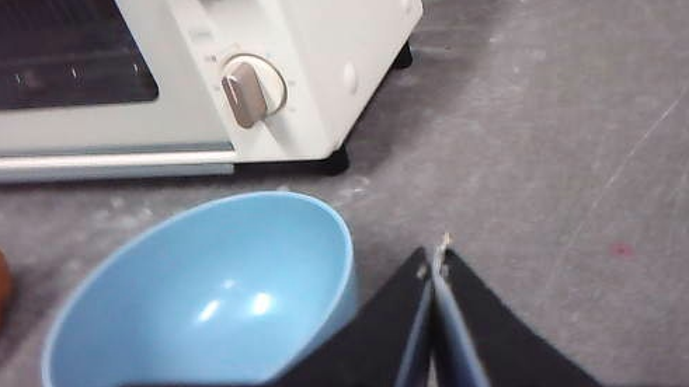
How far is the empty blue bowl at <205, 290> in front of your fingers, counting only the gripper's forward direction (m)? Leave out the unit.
0.140
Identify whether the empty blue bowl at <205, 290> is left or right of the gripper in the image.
left
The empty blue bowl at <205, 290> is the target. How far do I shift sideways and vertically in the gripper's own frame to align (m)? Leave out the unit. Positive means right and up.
[-0.108, -0.103]
